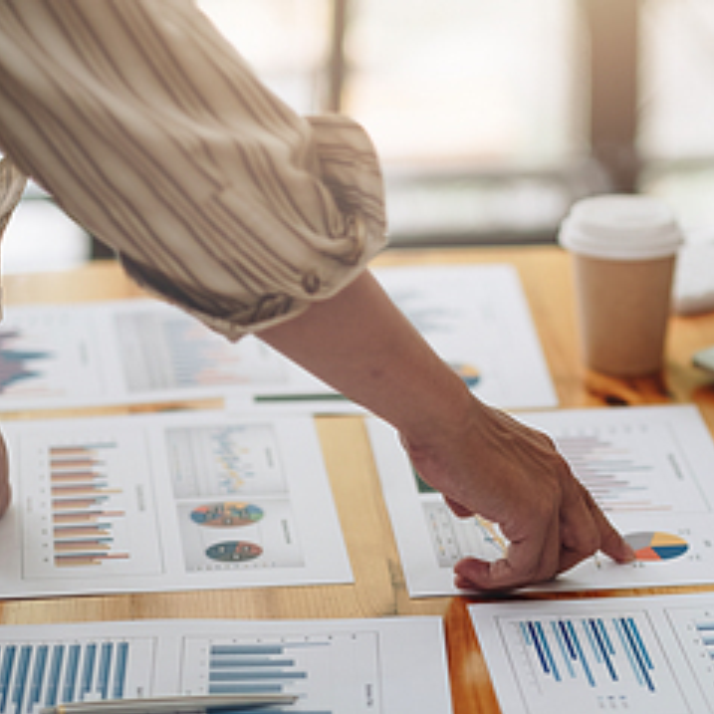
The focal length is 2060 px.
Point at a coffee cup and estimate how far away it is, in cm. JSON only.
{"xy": [622, 279], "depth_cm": 134.9}
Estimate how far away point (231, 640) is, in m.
1.084
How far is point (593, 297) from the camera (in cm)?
136.2
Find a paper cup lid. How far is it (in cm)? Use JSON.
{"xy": [619, 228], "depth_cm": 133.7}
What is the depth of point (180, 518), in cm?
119.3
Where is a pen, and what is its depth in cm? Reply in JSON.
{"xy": [159, 706], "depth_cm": 102.7}
